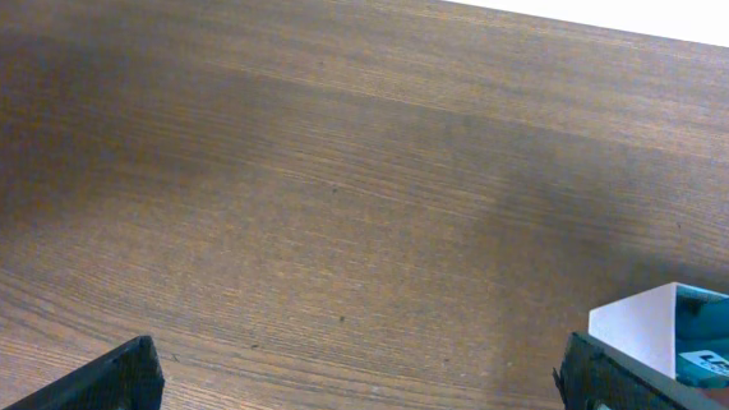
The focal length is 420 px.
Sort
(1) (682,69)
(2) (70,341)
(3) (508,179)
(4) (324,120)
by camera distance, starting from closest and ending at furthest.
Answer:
1. (2) (70,341)
2. (3) (508,179)
3. (4) (324,120)
4. (1) (682,69)

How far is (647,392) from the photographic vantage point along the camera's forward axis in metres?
0.067

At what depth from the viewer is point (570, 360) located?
92mm

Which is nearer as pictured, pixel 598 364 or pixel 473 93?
pixel 598 364

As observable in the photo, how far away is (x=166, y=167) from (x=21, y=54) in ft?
0.742

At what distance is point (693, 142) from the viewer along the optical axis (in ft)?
1.268

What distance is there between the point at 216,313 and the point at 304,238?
0.089 metres

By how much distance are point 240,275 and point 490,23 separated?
1.201 ft

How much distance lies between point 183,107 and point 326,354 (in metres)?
0.268

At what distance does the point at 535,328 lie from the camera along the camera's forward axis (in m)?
0.312

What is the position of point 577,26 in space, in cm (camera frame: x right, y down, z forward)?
(23.2, -19.4, 44.9)

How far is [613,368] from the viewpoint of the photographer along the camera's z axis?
3.00 inches

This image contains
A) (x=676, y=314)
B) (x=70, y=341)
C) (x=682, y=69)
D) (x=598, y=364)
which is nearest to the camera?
(x=598, y=364)

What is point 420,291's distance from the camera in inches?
12.72

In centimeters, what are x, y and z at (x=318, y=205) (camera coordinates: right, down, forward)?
(-3.9, 0.0, 35.5)

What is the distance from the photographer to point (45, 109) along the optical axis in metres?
0.397

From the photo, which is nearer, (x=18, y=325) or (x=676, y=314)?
(x=676, y=314)

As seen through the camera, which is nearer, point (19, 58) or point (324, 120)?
point (324, 120)

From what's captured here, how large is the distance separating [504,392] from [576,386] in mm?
230

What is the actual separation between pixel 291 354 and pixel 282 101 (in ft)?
0.768

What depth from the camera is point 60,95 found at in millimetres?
405

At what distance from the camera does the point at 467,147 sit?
0.381m

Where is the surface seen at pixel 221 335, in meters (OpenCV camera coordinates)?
(-0.107, 0.097, 0.308)
